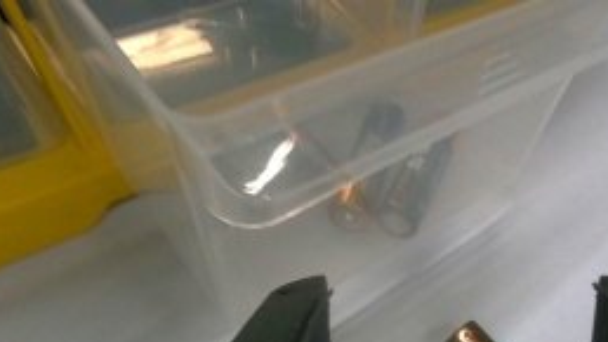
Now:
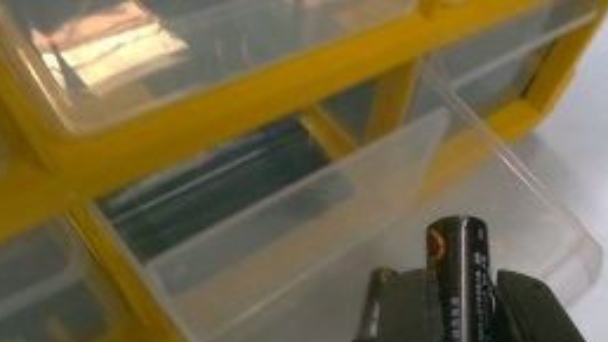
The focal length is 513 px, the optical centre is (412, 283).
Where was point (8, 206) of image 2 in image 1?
out of view
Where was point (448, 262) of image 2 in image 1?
moved
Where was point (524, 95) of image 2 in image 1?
out of view
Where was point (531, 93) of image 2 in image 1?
out of view
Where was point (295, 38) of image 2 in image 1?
out of view
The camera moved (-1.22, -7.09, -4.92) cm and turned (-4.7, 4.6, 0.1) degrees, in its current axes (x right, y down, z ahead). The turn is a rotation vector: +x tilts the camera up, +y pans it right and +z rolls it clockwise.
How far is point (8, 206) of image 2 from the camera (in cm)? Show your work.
In image 1: out of view, so can't triangulate
Estimated depth ≈ 11.2 cm
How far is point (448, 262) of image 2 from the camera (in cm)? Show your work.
In image 1: it moved, so can't triangulate
Estimated depth ≈ 9.1 cm
